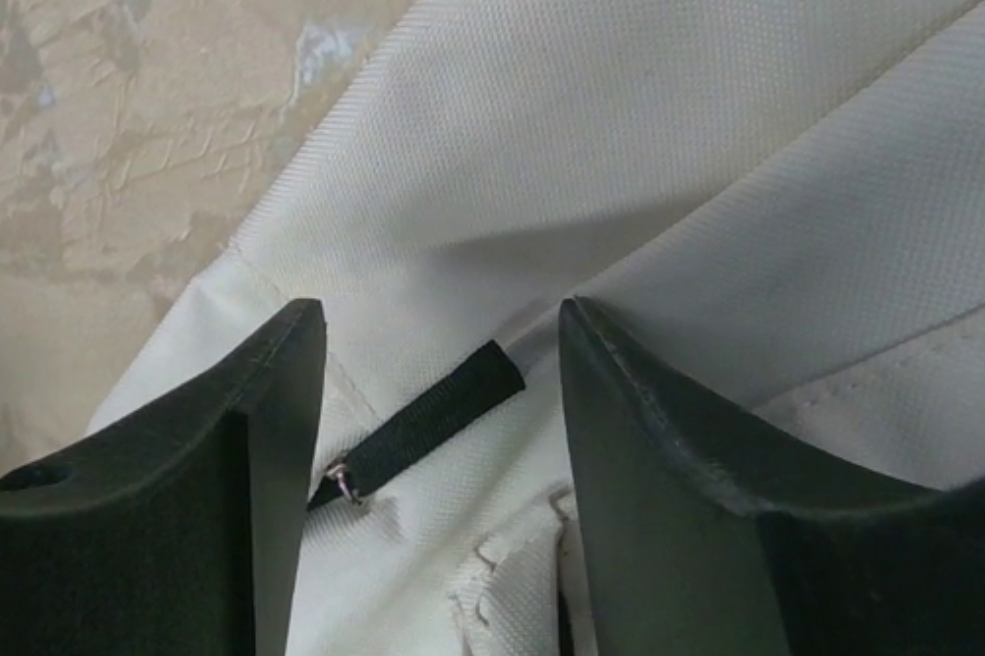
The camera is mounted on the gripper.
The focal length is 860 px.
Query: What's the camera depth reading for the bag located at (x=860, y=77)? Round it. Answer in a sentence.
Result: I'd say 13 cm.
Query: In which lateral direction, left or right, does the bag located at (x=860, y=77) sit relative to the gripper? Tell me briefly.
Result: Right for the bag located at (x=860, y=77).
